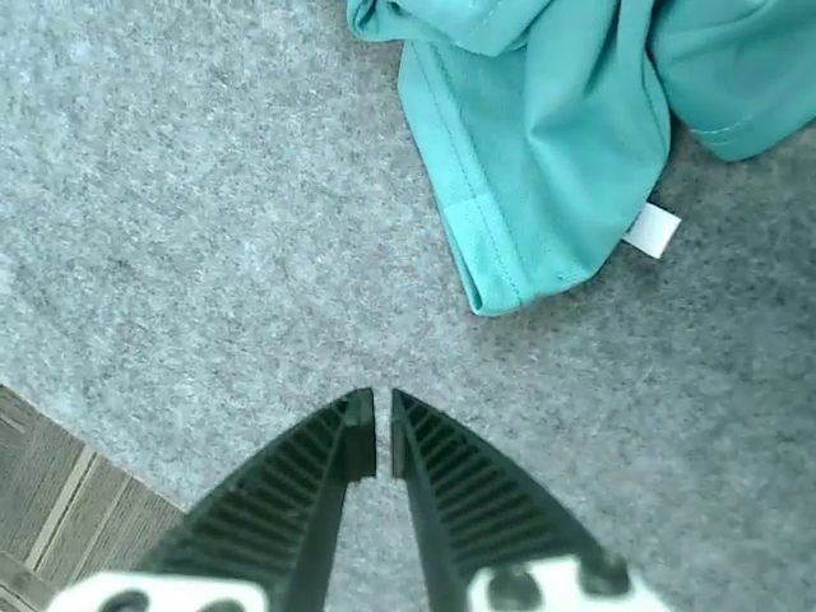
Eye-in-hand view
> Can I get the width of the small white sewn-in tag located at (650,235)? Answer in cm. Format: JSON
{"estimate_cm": 1.2}
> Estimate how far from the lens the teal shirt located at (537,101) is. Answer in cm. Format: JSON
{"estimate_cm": 17.0}
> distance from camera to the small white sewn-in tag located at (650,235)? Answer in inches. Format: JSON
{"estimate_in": 7.0}
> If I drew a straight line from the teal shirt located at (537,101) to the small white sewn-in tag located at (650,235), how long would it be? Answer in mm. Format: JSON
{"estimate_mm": 54}
